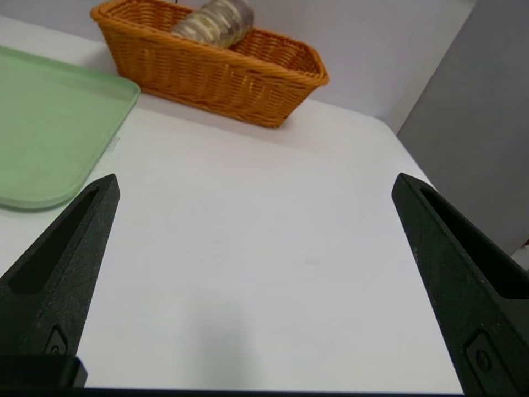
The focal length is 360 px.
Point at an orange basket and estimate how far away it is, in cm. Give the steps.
Pixel: (246, 81)
Edge pixels: (101, 30), (311, 92)
Apparent size = sqrt((311 - 101)^2 + (92 - 30)^2) = 219 px
Physical size ≈ 25.4 cm
Distance from the camera = focal length * physical size / apparent size = 360 * 25.4 / 219 = 41.8 cm
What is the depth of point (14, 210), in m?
0.26
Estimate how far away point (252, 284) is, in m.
0.26
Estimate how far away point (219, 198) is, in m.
0.33
